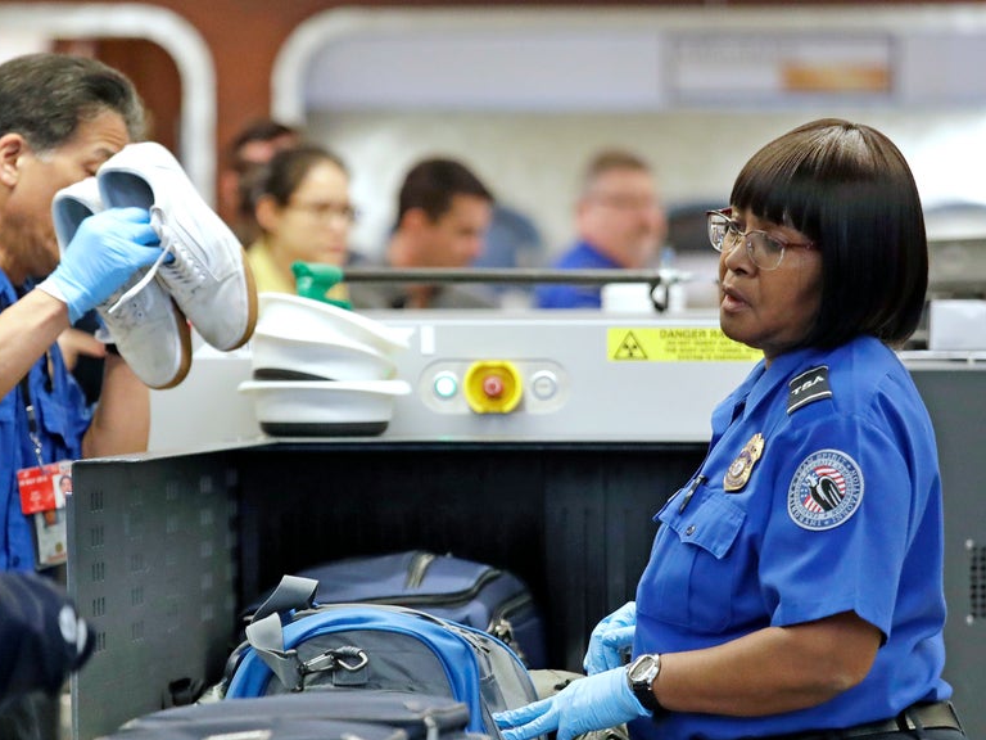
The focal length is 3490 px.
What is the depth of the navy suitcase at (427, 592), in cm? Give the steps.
Edges: (297, 573), (546, 646)
Physical size ≈ 37.7 cm
Apparent size = sqrt((546 - 297)^2 + (646 - 573)^2) = 259 px
Depth = focal length * physical size / apparent size = 3490 * 37.7 / 259 = 508.0 cm
